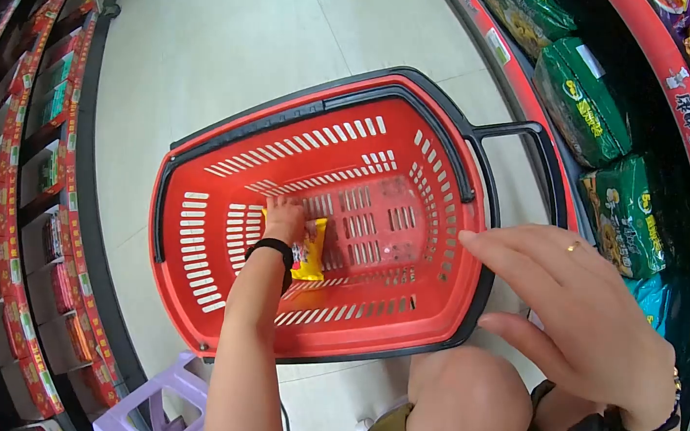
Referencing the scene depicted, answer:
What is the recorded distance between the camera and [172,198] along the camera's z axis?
16.96 inches

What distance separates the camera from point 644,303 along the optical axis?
27.1 cm

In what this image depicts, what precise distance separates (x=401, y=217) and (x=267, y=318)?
0.388 metres

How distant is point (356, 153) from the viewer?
502mm

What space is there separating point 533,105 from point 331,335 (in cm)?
51.9

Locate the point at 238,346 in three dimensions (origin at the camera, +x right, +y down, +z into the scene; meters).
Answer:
(-0.110, 0.128, 0.267)

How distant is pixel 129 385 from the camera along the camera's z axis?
69.8 cm

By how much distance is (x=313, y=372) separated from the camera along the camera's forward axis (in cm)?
68.5

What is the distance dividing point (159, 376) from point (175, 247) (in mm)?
485

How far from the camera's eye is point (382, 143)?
476 mm

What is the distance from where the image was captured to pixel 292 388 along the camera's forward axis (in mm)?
690

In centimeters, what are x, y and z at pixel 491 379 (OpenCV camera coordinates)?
(12.7, 14.2, 21.1)

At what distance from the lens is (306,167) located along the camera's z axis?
1.688 feet

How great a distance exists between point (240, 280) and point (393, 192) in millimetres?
394

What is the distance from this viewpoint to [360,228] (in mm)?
651

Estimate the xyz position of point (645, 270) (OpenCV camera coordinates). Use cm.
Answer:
(45.8, 7.1, 27.7)
